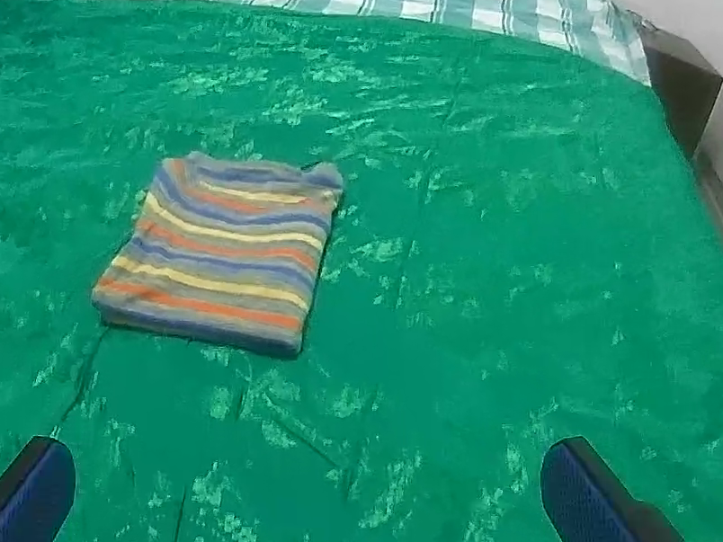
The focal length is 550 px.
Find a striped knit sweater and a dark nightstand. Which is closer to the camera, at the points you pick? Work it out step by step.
Striped knit sweater: pixel (218, 259), depth ≈ 53.4 cm
Dark nightstand: pixel (683, 80), depth ≈ 136.7 cm
Compare the depths: 53.4 < 136.7
Answer: striped knit sweater
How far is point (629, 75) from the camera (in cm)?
107.7
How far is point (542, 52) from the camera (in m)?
1.053
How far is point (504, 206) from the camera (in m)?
0.635
